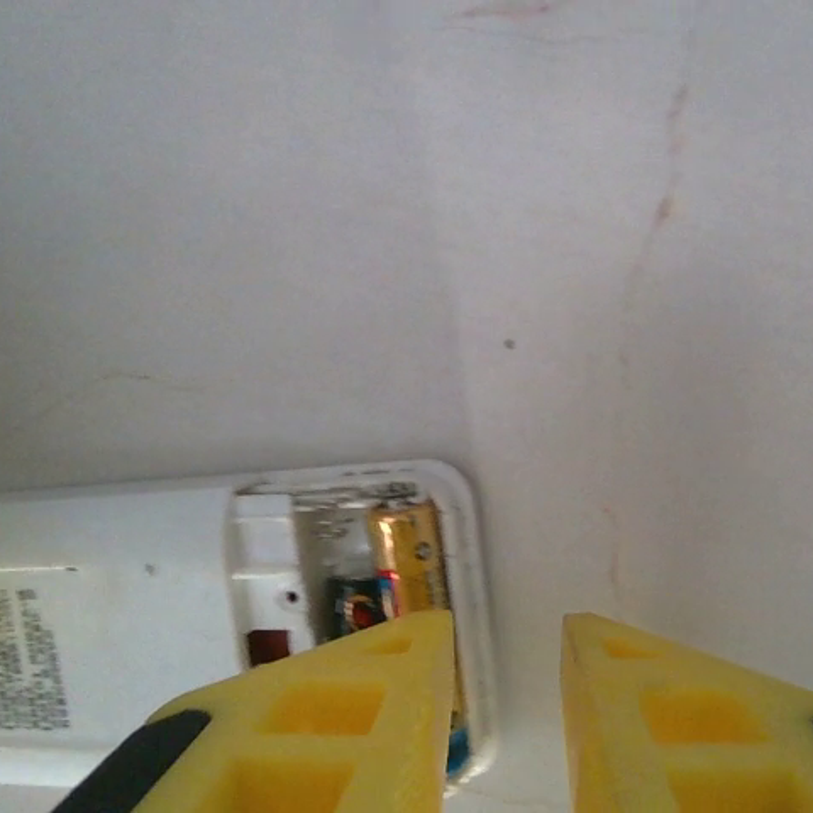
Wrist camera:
Does the gold-and-blue battery @ (x=407, y=542) appear on the left or right relative to the tool tip? Answer: left
The gold-and-blue battery @ (x=407, y=542) is how far from the camera (cm)? Answer: 9.9
